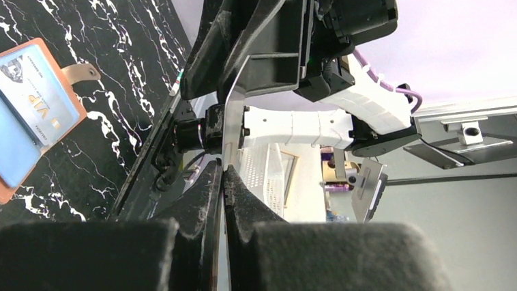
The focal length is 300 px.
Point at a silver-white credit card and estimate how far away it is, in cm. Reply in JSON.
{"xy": [26, 89], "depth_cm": 29.3}
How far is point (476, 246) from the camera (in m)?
2.946
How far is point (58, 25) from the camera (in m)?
0.357
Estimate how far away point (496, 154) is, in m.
0.709
